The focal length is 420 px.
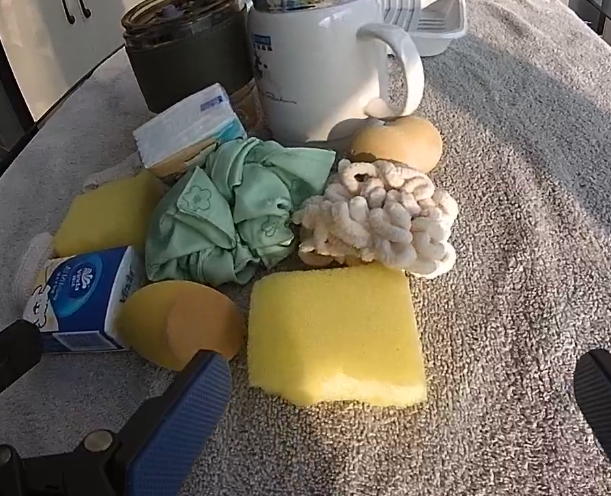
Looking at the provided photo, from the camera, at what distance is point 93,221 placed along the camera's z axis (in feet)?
0.764

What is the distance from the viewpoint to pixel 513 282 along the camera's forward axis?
179mm

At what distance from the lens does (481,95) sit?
0.959 feet

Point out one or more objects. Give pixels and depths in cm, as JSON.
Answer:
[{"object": "small yellow sponge block", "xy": [338, 340], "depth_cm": 15.1}, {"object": "white tray", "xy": [427, 16], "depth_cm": 42.6}, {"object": "white lidded mug", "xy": [325, 61], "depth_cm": 22.2}]

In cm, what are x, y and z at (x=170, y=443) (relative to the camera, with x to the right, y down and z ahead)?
(-3.2, 4.2, 8.2)

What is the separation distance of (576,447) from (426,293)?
0.097 meters

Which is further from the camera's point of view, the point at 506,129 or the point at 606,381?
the point at 506,129

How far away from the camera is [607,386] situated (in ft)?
0.242

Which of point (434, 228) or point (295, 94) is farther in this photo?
point (295, 94)

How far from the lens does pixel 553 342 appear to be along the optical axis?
0.153 meters

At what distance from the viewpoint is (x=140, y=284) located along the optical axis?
213mm

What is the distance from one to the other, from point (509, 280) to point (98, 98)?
18.73 inches

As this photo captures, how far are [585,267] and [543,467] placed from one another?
0.104m

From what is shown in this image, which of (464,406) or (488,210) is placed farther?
(488,210)

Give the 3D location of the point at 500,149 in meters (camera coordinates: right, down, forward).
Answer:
(0.123, -0.064, 0.243)

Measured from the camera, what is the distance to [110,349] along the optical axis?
192mm

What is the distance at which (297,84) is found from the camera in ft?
0.769

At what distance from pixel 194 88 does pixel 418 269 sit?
18.5 centimetres
